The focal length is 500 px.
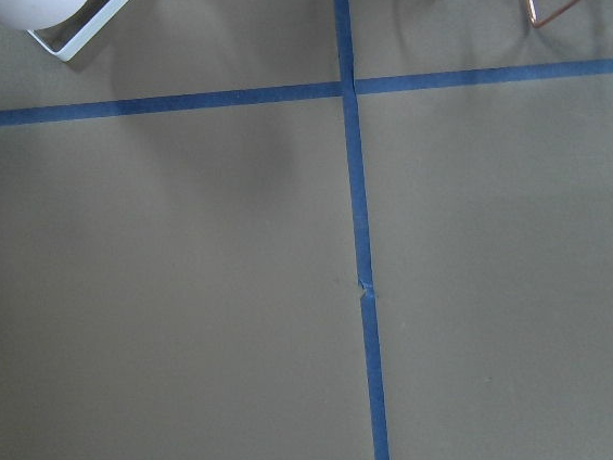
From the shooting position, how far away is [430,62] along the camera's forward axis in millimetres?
336

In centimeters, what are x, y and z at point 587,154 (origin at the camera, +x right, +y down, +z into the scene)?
(18.9, -5.1, 34.4)

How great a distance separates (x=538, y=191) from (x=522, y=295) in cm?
7.1

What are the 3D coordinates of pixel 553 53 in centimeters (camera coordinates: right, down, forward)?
(16.5, -11.8, 34.0)

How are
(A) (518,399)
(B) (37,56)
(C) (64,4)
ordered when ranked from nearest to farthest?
(C) (64,4)
(B) (37,56)
(A) (518,399)

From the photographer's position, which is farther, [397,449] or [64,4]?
[397,449]

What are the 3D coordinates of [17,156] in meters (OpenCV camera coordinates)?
(-0.188, -0.048, 0.323)

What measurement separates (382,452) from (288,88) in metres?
0.25

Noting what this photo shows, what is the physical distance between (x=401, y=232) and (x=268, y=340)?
0.11 m

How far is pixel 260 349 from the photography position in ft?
1.10

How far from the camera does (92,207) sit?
0.33 m

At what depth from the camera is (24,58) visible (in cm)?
32.1

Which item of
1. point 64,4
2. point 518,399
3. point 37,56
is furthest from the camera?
point 518,399

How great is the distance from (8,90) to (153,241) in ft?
0.45

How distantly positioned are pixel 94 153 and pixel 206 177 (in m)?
0.07

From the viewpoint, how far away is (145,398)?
1.095 feet

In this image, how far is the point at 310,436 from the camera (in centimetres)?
34.1

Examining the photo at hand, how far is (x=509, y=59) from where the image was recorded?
1.111 ft

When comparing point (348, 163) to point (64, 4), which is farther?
point (348, 163)

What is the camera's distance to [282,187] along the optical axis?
33.3cm

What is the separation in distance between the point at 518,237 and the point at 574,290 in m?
0.05

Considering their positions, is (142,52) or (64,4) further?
(142,52)

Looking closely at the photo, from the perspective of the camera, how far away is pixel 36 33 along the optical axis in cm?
31.9
